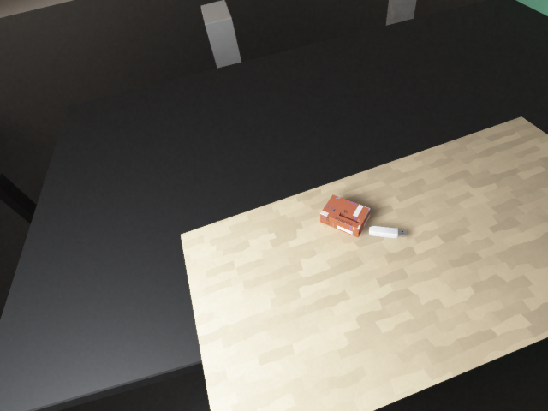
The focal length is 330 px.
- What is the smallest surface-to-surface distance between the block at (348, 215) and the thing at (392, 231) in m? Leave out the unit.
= 0.008
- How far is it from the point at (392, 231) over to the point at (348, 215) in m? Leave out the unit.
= 0.067
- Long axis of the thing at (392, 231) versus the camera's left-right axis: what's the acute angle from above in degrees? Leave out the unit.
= 13
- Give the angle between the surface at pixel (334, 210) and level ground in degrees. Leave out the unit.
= 0
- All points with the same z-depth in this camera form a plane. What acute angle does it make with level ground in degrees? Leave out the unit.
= 40
